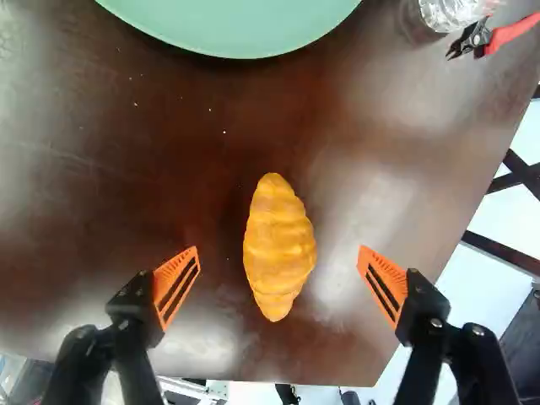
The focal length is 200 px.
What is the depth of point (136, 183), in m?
0.17
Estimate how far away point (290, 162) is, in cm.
19.0
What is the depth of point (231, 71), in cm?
16.1
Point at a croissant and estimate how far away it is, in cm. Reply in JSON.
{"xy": [280, 246], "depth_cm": 16.3}
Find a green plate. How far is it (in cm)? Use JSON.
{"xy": [225, 29], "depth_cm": 14.5}
